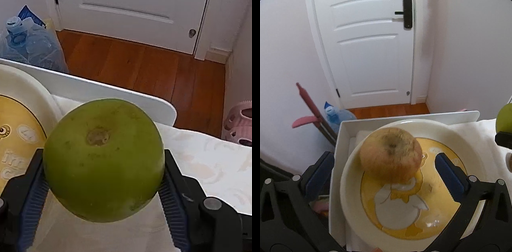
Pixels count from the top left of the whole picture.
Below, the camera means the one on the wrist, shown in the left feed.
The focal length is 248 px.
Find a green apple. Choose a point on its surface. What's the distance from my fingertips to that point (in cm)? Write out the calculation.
Where the fingertips would meet: pixel (102, 161), depth: about 12.9 cm
Green apple: pixel (103, 160), depth: about 7.8 cm
Forward = object depth - fingertip depth = 7.8 - 12.9 = -5.1 cm
Right of the fingertips: about 0.0 cm
Down from the fingertips: about -1.5 cm
Total distance = sqrt(forward^2 + right^2 + down^2) = sqrt((-5.1)^2 + 0.0^2 + (-1.5)^2) = 5.3 cm
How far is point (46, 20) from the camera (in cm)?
130.6
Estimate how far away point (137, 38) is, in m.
1.29
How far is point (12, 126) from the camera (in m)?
0.22
